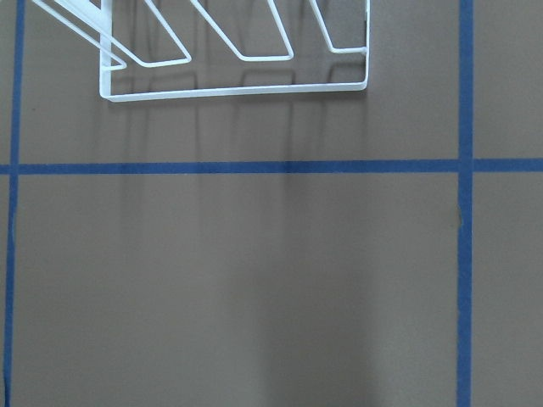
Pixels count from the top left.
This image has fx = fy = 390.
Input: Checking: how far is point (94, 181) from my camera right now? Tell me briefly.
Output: The distance from the camera to point (94, 181) is 37.2 cm.
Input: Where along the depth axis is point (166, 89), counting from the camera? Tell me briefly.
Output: The distance between the lens and point (166, 89) is 35.6 cm.
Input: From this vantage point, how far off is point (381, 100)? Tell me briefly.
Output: In camera coordinates, point (381, 100) has a depth of 31.5 cm.
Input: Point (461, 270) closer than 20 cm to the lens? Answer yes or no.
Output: no
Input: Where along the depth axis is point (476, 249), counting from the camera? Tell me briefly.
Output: Point (476, 249) sits 29.7 cm from the camera.
